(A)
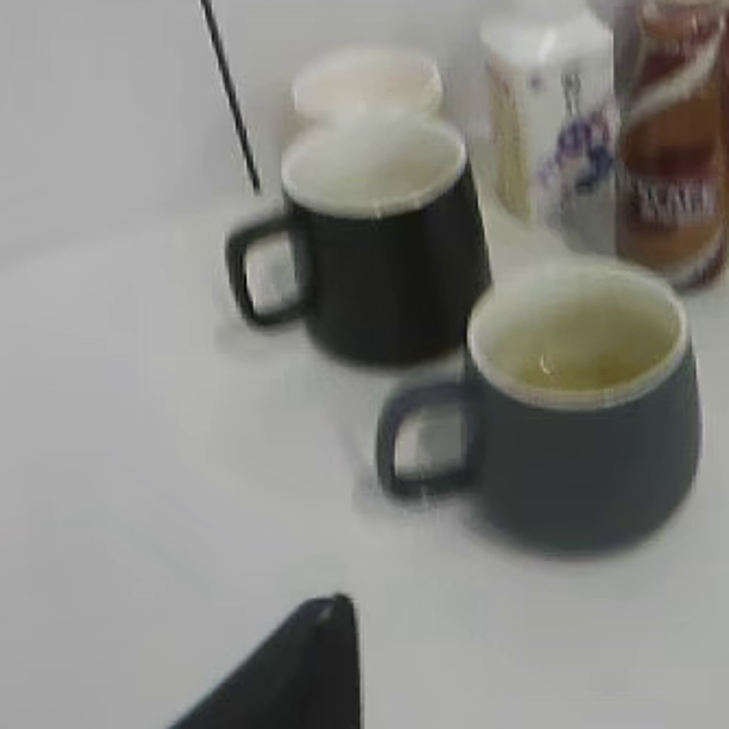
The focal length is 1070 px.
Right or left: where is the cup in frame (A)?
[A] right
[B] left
A
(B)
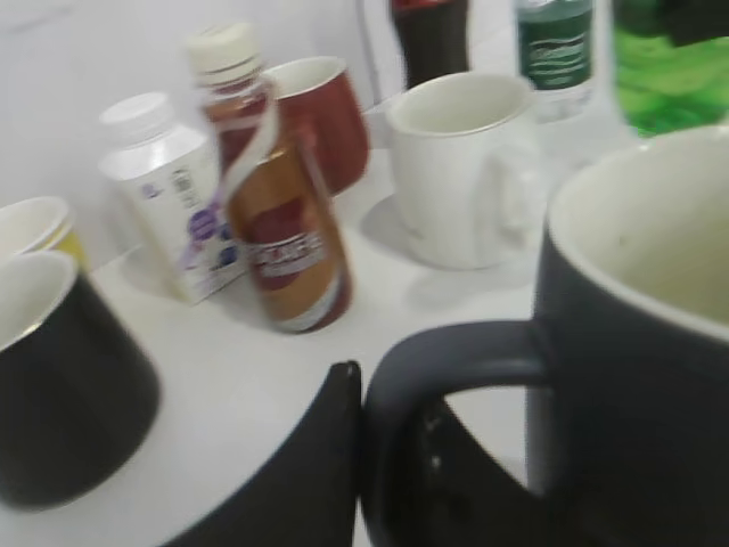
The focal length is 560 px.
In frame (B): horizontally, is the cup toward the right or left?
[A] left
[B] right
A
